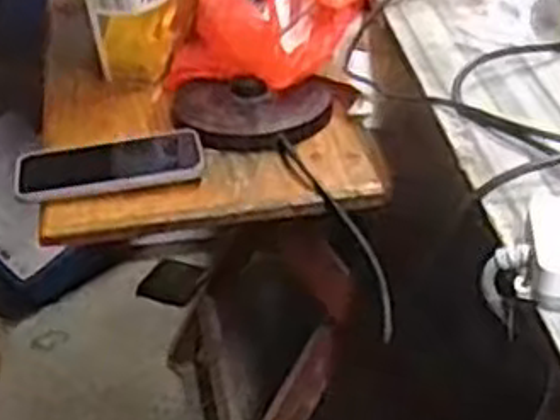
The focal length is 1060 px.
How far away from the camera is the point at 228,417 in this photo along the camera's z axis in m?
1.244

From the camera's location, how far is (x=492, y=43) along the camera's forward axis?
842mm

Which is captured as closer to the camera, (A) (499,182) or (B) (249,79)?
(A) (499,182)

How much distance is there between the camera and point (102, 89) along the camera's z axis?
1.044m

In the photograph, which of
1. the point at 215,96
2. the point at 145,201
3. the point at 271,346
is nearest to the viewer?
the point at 145,201

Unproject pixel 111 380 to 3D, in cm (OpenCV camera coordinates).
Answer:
(-23.6, 23.9, 146.1)

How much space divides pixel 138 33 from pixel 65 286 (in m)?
0.675

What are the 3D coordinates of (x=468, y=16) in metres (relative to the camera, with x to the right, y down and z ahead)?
(0.150, -0.155, 0.875)

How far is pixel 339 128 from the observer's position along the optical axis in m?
0.956

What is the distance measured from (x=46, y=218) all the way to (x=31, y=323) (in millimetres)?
754

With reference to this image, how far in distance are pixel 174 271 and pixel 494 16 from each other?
87.7 cm

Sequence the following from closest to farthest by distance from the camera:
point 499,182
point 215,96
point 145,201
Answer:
1. point 499,182
2. point 145,201
3. point 215,96

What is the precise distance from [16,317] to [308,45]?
809mm

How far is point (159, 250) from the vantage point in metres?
1.681

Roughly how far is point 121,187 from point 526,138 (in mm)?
327

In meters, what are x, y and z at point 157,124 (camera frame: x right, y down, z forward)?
(-0.113, -0.078, 0.970)

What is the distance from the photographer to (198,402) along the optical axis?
1413mm

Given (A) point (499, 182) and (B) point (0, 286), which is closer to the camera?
(A) point (499, 182)

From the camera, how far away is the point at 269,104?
37.38 inches

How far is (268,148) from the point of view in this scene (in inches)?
36.30

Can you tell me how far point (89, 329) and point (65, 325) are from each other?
0.127 ft

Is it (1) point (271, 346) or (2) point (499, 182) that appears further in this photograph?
(1) point (271, 346)

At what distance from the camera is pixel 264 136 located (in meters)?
0.931
